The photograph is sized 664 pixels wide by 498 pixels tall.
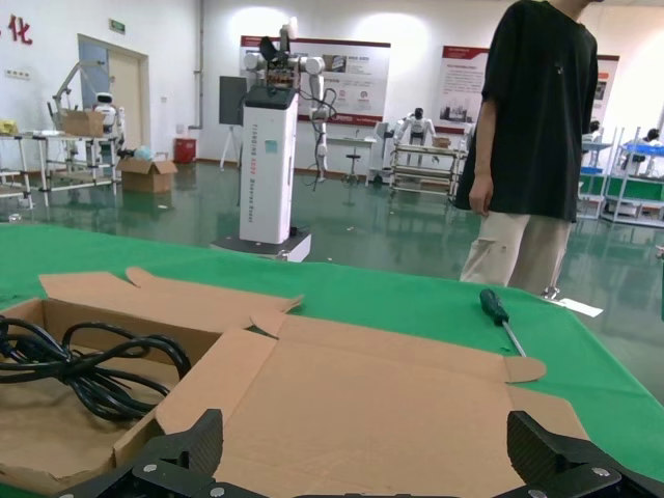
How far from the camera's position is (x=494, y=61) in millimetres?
1320

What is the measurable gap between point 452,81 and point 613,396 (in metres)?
6.494

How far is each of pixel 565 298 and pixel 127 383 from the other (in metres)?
3.242

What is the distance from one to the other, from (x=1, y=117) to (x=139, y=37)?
7.503 feet

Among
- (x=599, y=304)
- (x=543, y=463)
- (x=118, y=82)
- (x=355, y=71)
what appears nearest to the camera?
(x=543, y=463)

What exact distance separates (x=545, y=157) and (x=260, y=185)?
1670 mm

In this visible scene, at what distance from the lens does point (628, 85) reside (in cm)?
581.6

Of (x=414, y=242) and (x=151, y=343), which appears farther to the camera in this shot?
(x=414, y=242)

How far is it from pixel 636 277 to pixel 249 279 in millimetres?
4062

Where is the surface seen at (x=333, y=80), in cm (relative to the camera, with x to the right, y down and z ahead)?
(-1.2, -268.8, 636.9)

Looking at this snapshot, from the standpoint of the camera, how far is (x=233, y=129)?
6767 millimetres

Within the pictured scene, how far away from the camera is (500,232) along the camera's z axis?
1384mm

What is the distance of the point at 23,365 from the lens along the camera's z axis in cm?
36.0

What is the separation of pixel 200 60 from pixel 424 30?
361.2 centimetres

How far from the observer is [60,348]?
0.382 meters

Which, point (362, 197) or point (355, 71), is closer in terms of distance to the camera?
point (362, 197)

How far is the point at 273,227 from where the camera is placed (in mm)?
2616

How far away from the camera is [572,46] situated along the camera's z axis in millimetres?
1263

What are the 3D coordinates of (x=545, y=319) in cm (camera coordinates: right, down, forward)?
(34.5, 11.1, 66.0)

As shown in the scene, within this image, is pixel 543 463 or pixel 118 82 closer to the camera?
pixel 543 463

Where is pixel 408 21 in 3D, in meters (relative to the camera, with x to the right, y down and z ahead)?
(1.109, -3.455, 6.051)

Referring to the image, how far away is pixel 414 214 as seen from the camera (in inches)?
201.06

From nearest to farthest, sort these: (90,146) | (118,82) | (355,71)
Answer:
(90,146)
(118,82)
(355,71)
